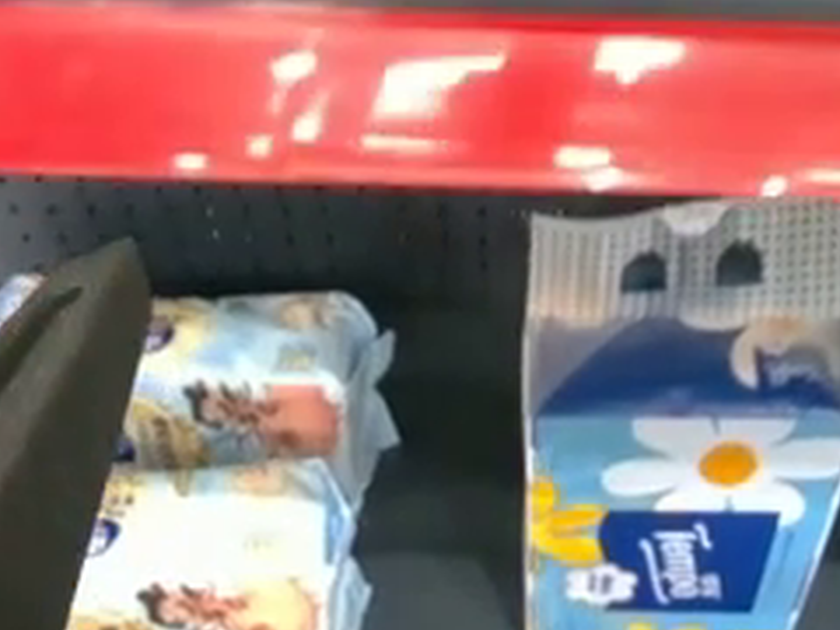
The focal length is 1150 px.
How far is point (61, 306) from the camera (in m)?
0.112
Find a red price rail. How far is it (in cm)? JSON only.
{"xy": [533, 78], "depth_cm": 25.2}
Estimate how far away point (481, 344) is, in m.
0.734
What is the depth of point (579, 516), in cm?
50.0
